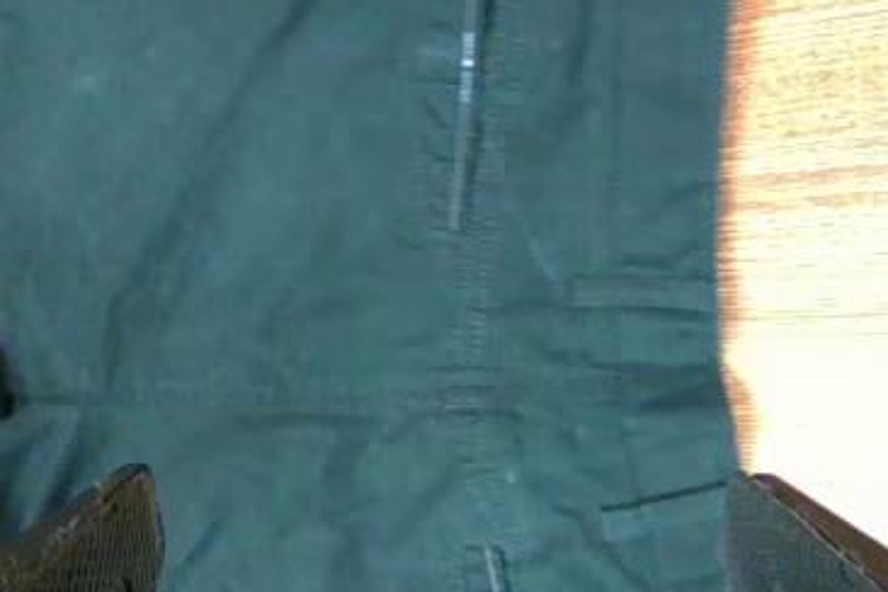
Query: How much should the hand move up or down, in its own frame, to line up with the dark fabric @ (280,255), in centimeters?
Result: down 8.1
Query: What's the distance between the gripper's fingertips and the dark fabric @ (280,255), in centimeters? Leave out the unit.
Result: 24.9
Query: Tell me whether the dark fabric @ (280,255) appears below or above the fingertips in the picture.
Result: above
